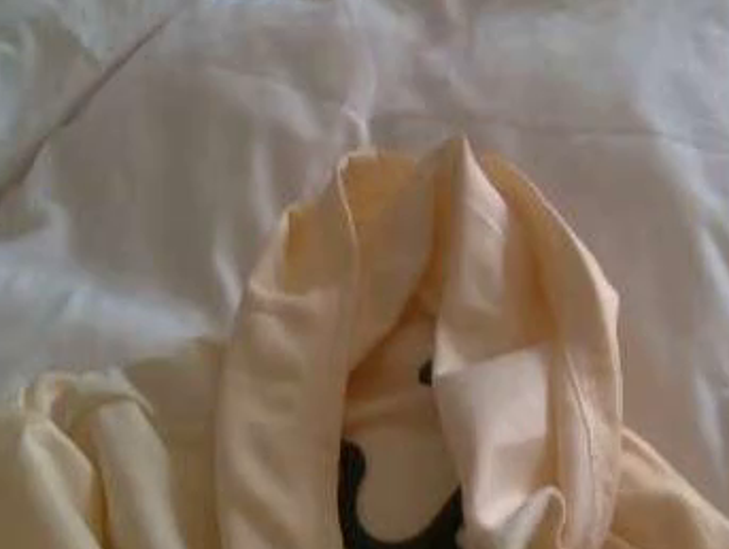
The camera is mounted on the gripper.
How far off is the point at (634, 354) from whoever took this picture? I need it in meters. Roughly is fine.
0.33 meters.
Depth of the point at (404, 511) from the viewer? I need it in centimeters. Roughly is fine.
31 centimeters.
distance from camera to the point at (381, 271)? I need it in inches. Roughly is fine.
15 inches.
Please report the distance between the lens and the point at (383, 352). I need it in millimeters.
374 millimeters.
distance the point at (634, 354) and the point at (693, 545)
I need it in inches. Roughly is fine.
4 inches.
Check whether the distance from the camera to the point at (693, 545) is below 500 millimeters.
Yes.
